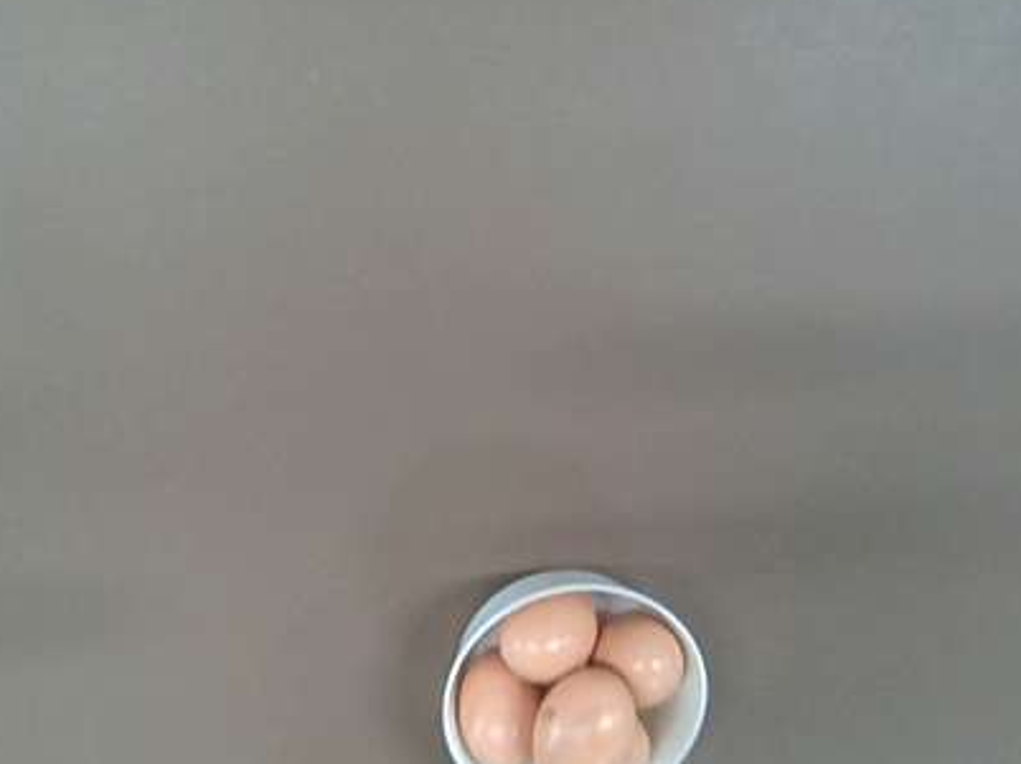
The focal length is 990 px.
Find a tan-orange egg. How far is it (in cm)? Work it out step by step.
Location: (499, 706)
Edge pixels: (457, 707), (535, 718)
Size in pixels = sqrt((535 - 457)**2 + (718 - 707)**2) = 79 px
True size ~ 3.5 cm
Depth = focal length * true size / size in pixels = 990 * 3.5 / 79 = 43.9 cm
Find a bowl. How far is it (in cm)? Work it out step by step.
Location: (674, 722)
Edge pixels: (461, 645), (684, 756)
Size in pixels = sqrt((684 - 461)**2 + (756 - 645)**2) = 249 px
True size ~ 11.4 cm
Depth = focal length * true size / size in pixels = 990 * 11.4 / 249 = 45.3 cm
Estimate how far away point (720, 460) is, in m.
0.449
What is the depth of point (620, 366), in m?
0.433
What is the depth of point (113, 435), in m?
0.426
